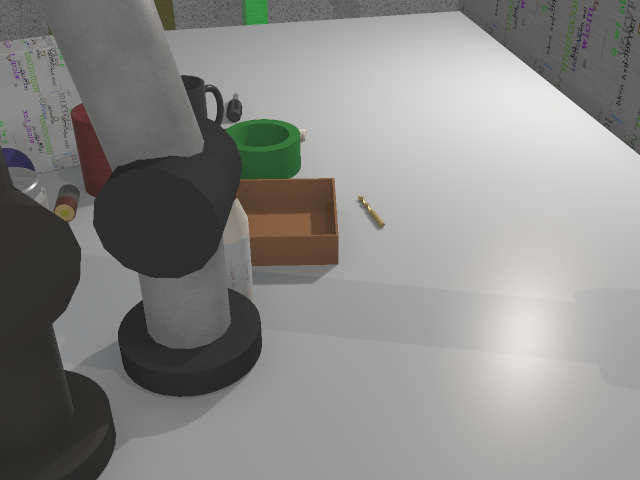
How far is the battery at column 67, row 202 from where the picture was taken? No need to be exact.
36 inches
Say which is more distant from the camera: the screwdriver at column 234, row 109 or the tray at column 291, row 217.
the screwdriver
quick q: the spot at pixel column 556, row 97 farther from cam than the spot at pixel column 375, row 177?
yes
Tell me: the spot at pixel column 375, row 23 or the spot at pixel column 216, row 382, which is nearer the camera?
the spot at pixel column 216, row 382
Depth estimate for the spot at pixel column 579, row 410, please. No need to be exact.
26 inches
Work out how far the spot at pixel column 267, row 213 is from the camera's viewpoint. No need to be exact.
37 inches
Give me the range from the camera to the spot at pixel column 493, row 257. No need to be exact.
34 inches
